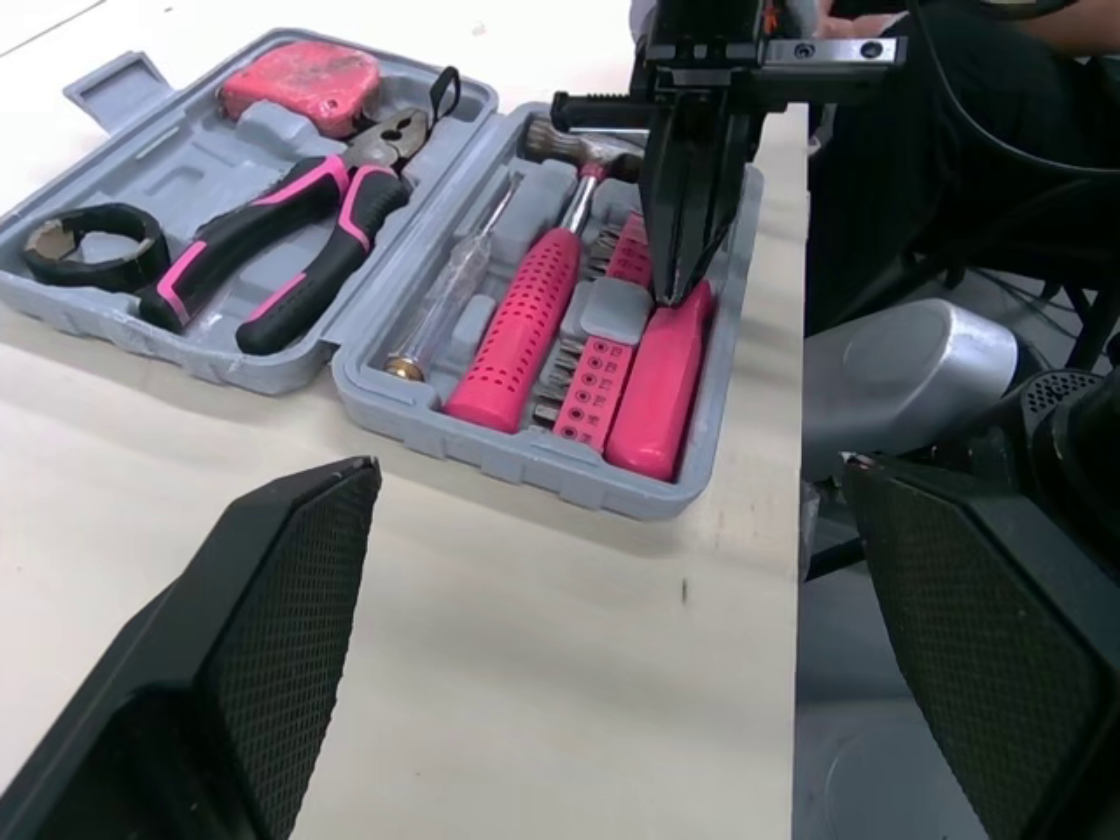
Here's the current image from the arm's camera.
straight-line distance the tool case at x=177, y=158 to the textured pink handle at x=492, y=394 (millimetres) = 179
